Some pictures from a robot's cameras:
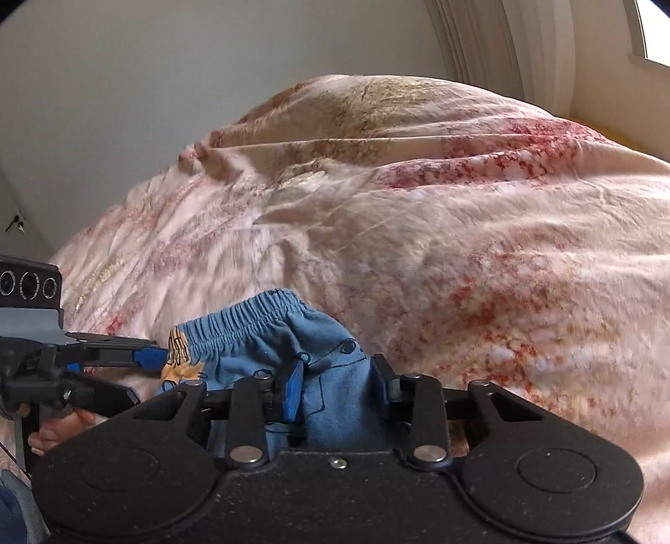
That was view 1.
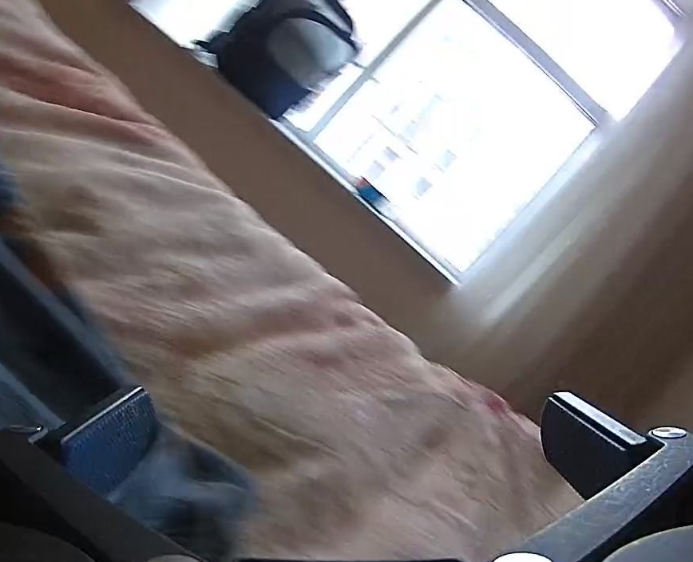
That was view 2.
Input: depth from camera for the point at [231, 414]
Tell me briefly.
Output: 20.3 cm, roughly.
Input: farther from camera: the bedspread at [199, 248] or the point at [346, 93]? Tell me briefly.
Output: The point at [346, 93] is further.
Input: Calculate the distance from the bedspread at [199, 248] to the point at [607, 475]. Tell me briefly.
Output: It's about 24.1 cm.
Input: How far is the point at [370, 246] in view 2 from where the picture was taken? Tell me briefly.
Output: The camera is 156.7 cm from the point at [370, 246] in view 2.
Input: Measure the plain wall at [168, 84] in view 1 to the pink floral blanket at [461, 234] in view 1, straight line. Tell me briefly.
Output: About 174.5 cm.
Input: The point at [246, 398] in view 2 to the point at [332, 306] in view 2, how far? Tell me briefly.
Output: About 14.2 cm apart.
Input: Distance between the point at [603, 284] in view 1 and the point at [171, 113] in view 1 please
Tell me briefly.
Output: Looks like 179.4 cm.
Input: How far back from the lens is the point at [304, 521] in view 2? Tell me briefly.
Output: That's 17.9 cm.
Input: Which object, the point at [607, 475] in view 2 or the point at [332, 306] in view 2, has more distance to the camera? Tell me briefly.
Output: That would be the point at [332, 306] in view 2.
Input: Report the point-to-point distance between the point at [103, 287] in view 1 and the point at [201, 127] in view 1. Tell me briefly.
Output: Best guess: 139.4 cm.
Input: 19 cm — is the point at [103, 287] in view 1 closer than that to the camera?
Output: no
